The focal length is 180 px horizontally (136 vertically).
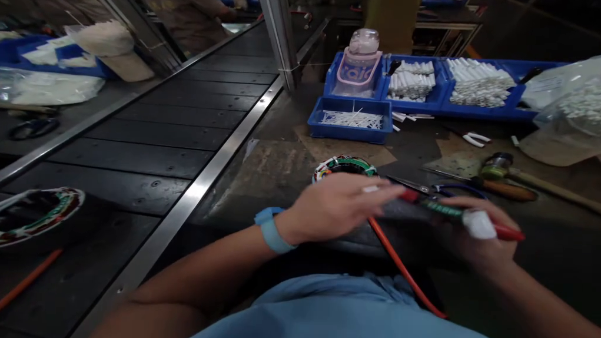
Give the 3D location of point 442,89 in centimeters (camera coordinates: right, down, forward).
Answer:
(36.5, -26.9, 40.6)

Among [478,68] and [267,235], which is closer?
[267,235]

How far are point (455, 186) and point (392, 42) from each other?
1280 mm

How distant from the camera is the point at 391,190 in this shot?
20.0cm

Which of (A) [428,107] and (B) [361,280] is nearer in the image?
(B) [361,280]

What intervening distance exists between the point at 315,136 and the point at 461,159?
351mm

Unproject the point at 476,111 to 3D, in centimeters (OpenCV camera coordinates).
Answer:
(45.7, -19.5, 40.7)

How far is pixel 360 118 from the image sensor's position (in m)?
0.475

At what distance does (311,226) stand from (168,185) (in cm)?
38.7

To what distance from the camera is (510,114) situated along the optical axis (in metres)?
0.389

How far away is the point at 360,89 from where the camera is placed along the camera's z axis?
49.0 cm

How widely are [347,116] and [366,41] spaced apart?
22.9cm

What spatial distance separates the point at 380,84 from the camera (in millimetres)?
438

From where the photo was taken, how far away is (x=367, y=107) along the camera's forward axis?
461mm

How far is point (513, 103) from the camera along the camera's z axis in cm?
37.4

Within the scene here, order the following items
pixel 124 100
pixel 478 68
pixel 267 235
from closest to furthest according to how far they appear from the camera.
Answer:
pixel 267 235
pixel 478 68
pixel 124 100

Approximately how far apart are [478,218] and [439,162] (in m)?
0.268

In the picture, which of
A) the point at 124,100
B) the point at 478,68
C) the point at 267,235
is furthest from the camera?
the point at 124,100

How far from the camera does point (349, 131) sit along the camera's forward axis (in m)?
0.410

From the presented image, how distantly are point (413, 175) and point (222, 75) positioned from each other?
838mm

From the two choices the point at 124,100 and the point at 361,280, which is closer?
the point at 361,280

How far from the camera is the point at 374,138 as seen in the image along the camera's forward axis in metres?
0.411

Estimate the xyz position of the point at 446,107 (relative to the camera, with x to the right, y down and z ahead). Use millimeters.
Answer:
(380, -210, 417)
